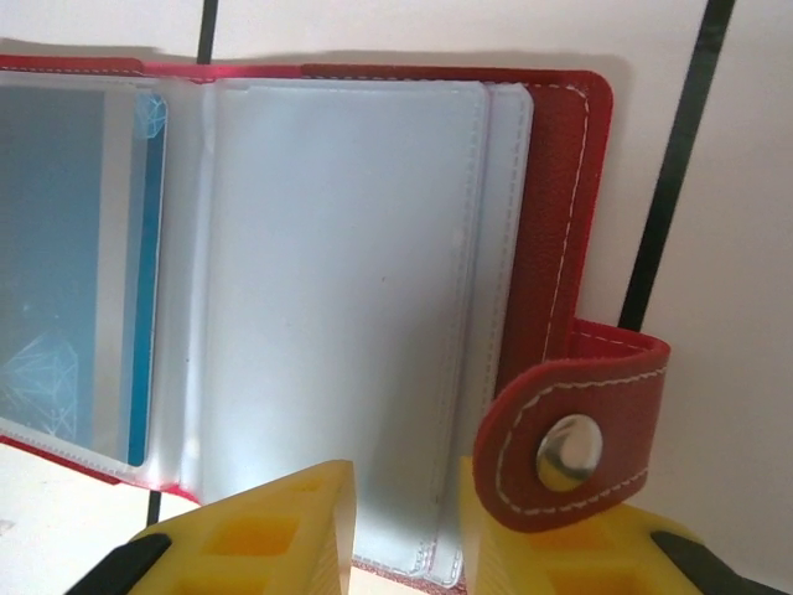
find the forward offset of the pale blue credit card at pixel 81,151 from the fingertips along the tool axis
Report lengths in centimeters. 4.8 centimeters
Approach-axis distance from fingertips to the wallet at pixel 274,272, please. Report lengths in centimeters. 2.5 centimeters
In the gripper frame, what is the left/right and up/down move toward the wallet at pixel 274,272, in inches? 1.1 inches left, 1.3 inches up
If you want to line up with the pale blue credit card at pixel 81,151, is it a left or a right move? left
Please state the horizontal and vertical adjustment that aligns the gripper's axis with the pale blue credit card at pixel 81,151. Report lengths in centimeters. 7.5 centimeters left, 5.4 centimeters up
